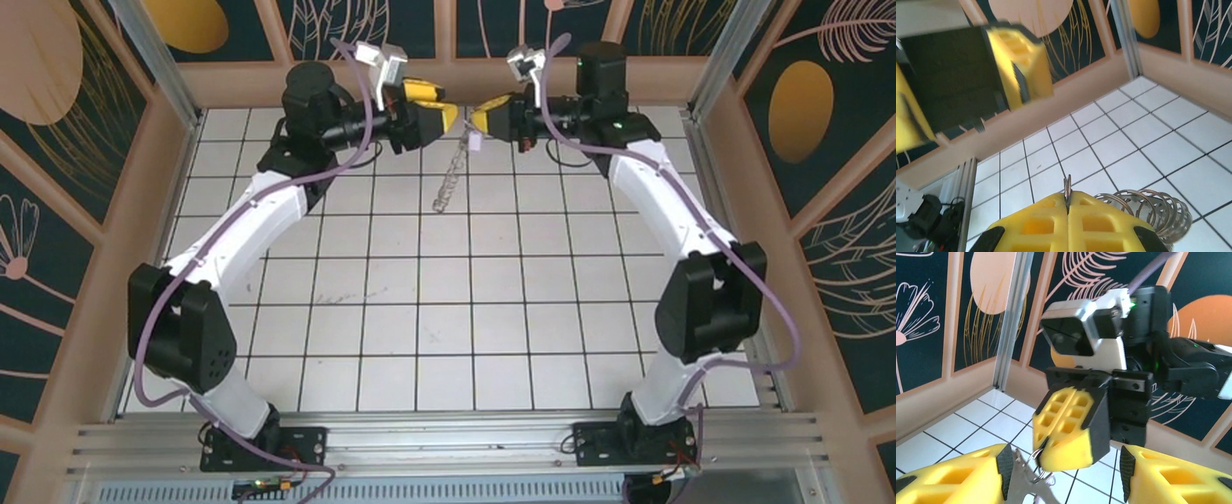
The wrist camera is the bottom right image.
Tell me whether the jaws would still fall short of the key near x=1024, y=483 once pushed 5.3 cm along their axis.
no

If I want the fingers aimed exactly at the key near x=1024, y=483, how do I shift them without going forward, in centimetres? Digits only. Positive means right and down.
-2.8, 5.7

